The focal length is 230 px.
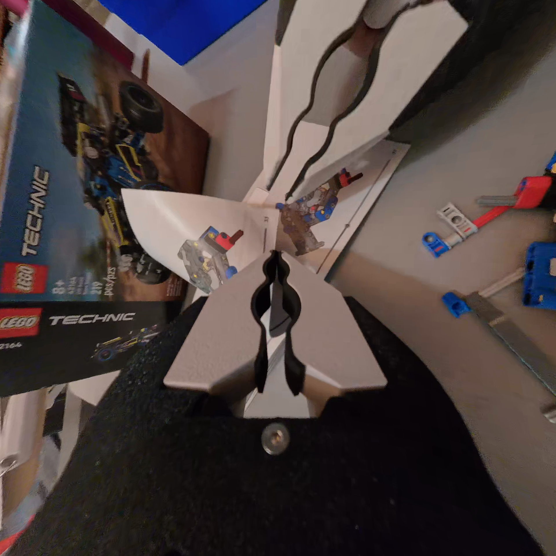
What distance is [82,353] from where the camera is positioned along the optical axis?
19.1cm

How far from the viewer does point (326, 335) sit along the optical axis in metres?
0.080

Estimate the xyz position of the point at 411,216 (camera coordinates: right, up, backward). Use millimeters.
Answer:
(88, 41, -154)

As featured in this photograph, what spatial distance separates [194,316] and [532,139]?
0.195m

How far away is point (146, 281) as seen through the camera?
22.3 cm

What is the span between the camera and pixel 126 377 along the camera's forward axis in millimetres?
66

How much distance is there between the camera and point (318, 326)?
0.083 m

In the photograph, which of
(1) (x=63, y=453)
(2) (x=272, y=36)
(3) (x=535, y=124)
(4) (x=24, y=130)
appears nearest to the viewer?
(3) (x=535, y=124)

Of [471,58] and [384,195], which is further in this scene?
[384,195]

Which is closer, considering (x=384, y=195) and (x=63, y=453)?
(x=384, y=195)

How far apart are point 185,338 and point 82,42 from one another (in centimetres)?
23.0

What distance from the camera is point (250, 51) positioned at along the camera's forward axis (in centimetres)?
24.5

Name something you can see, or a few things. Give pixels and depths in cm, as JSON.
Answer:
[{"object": "open instruction booklet", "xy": [331, 210], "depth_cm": 17.6}, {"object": "Lego box", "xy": [75, 180], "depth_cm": 16.9}, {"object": "blue block", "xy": [541, 276], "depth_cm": 10.6}, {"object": "grey axle", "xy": [497, 201], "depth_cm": 11.8}, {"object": "grey table", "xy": [451, 120], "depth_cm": 14.7}]

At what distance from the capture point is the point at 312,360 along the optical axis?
71mm

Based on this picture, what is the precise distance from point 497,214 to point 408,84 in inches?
3.29

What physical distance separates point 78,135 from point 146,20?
0.191 m

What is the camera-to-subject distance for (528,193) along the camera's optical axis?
0.110 meters

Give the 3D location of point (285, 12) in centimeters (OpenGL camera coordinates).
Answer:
(0.3, 10.8, -9.5)
